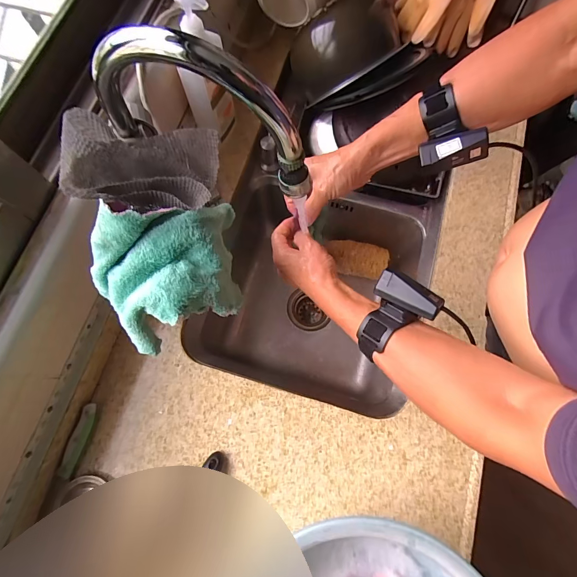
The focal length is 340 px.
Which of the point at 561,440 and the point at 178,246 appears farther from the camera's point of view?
the point at 178,246

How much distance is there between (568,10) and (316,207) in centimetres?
29.8

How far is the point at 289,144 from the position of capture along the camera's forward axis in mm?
299

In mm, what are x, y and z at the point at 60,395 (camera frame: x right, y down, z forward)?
(-315, 148, 469)

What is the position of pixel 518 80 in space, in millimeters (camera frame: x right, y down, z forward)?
(230, -209, 341)

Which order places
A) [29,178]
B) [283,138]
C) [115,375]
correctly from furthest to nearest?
[115,375]
[29,178]
[283,138]

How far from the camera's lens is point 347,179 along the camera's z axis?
437mm

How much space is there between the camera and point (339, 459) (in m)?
0.494

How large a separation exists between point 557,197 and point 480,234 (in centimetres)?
31.4

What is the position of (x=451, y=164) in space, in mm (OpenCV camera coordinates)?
(181, -138, 379)

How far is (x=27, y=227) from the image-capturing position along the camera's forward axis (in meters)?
0.388

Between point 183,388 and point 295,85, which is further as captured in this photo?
point 295,85

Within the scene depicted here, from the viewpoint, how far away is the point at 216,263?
0.359 m

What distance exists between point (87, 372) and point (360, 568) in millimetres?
462

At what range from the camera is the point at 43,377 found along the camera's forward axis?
17.74 inches

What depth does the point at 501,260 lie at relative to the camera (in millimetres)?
421

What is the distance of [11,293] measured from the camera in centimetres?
38.4

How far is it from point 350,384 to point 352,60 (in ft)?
2.013

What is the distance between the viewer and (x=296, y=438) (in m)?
0.502

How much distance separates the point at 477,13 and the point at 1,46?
788 mm

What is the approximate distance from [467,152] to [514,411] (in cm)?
26.4

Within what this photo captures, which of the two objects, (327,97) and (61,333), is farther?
(327,97)

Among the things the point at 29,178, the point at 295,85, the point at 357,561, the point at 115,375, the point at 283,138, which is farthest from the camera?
the point at 295,85
